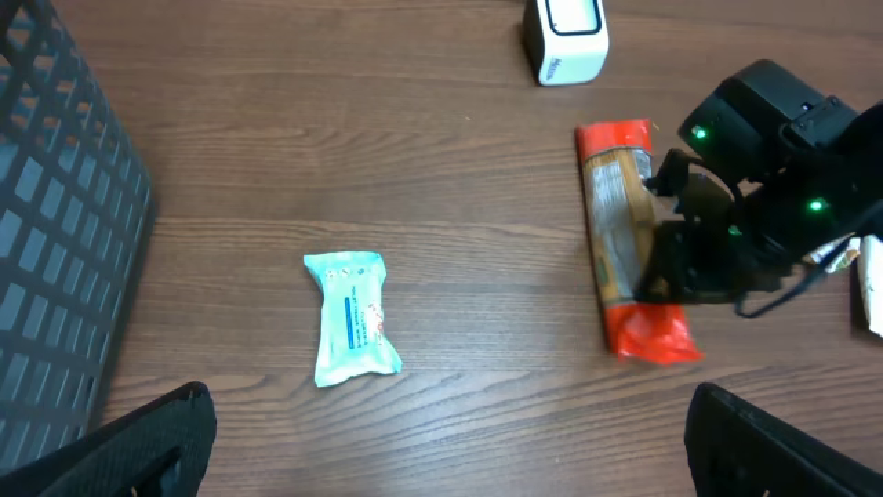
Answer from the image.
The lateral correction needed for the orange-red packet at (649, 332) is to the right.
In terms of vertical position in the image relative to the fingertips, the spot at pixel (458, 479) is further down.
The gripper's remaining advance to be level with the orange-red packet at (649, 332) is 29 centimeters.
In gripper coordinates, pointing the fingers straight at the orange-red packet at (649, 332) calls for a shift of 20 centimeters to the right and 19 centimeters down.
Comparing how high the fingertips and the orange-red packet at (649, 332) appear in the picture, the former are lower.
